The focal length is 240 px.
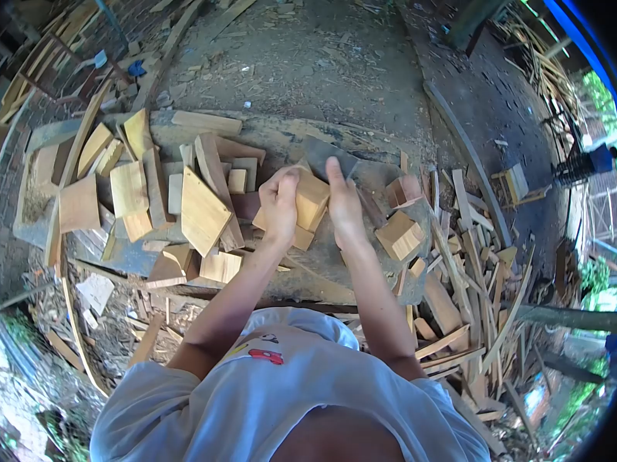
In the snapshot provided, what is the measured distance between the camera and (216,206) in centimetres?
52.3

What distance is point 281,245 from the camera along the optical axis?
0.33 m

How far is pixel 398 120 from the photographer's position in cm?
156.4

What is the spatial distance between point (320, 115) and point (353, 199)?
1359 mm

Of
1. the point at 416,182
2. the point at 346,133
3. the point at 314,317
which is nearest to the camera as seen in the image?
the point at 314,317

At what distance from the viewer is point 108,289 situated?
3.509 ft

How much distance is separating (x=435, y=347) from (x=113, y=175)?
1612 mm

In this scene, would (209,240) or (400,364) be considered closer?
(400,364)

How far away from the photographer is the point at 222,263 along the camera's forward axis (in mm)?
682

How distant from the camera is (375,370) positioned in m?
0.22

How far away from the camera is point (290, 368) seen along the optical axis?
0.21 m

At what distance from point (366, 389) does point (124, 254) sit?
2.824ft

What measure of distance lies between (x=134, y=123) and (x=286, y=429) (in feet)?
3.38

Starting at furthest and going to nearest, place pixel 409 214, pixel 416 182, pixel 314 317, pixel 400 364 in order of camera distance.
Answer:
pixel 409 214
pixel 416 182
pixel 314 317
pixel 400 364

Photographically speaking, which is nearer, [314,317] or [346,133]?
[314,317]

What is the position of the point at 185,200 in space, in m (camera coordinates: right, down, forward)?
(-0.312, -0.079, 0.544)

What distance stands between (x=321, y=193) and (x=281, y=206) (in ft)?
0.19

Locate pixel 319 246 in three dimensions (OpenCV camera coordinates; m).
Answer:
(0.026, 0.036, 0.568)

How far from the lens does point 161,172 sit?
1.905 ft

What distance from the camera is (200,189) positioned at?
0.53 metres

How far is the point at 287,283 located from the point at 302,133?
520 mm

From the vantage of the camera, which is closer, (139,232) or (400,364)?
(400,364)

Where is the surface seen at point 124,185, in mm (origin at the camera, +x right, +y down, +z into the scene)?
(-498, -126, 493)
